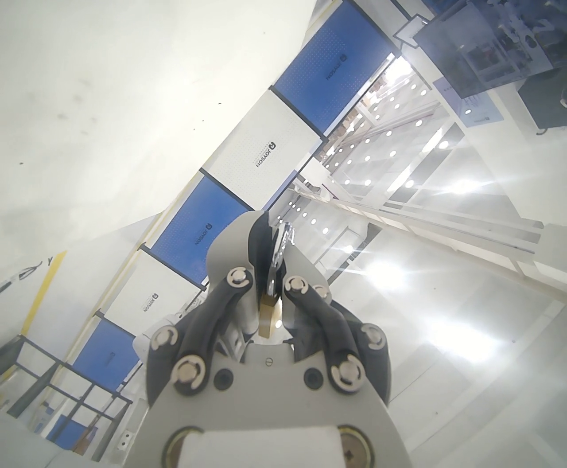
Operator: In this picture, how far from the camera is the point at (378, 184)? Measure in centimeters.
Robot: 523.5 cm.
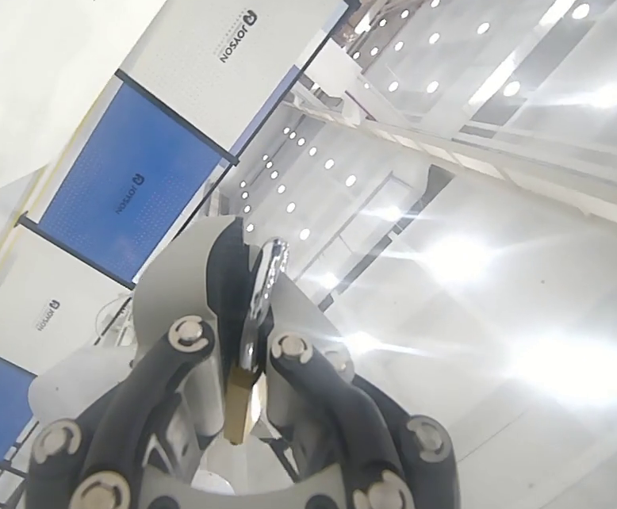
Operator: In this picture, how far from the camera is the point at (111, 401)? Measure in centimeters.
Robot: 7.4 cm.
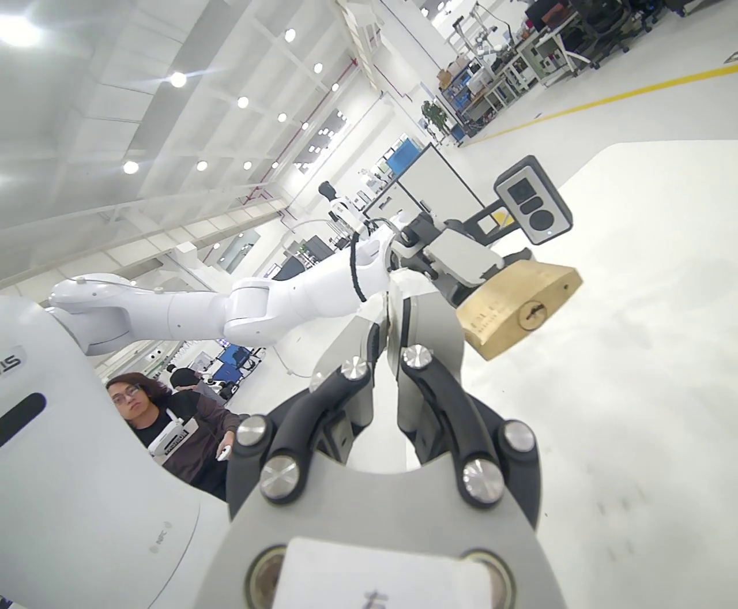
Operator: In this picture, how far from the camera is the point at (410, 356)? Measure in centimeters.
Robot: 8.7 cm.
